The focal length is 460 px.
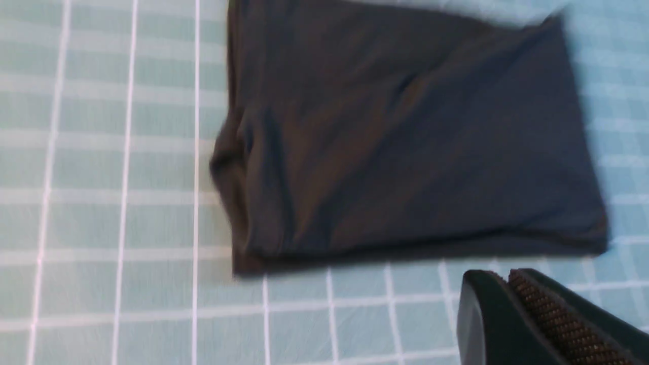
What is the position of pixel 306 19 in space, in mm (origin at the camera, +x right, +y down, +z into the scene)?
(-17, -147, 399)

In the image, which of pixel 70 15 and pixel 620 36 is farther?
pixel 620 36

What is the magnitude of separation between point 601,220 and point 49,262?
0.449m

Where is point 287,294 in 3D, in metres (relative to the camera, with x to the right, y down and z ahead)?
(-0.028, 0.076, 0.328)

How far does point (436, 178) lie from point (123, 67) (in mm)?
260

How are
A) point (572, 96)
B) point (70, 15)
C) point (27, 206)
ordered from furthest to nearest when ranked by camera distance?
point (572, 96) > point (70, 15) > point (27, 206)

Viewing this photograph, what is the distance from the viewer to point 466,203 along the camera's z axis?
1.254 ft

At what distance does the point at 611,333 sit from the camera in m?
0.078

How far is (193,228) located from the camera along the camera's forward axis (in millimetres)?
327

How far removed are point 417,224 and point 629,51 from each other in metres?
0.366

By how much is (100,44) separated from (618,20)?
554 mm

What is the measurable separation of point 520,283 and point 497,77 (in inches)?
14.34

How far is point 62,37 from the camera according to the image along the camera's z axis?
344 millimetres

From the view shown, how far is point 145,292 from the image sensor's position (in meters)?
0.305

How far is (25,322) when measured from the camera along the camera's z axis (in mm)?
282

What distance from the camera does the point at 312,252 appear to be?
1.074 feet

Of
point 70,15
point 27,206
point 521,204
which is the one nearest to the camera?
point 27,206

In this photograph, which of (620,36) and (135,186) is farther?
(620,36)

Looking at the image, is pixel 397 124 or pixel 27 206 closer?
pixel 27 206

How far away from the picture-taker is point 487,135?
412 mm

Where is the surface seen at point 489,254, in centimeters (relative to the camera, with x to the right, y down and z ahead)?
(13.4, 5.5, 37.8)

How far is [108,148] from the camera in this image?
329 millimetres

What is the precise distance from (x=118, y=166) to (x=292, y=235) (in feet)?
0.440
